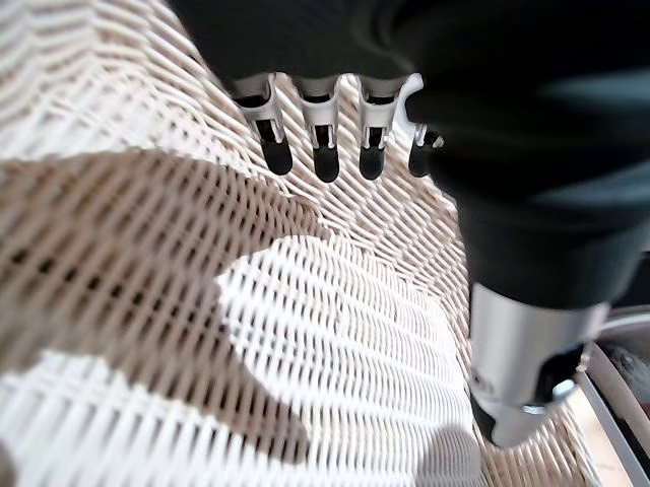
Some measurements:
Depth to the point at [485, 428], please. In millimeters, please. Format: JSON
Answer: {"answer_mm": 85}
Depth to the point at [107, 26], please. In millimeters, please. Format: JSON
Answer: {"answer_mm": 114}
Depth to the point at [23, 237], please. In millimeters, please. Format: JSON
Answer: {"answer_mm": 82}
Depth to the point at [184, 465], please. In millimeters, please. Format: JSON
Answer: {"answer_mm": 88}
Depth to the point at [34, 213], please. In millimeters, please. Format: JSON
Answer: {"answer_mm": 86}
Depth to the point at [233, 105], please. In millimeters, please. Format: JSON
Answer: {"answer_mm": 148}
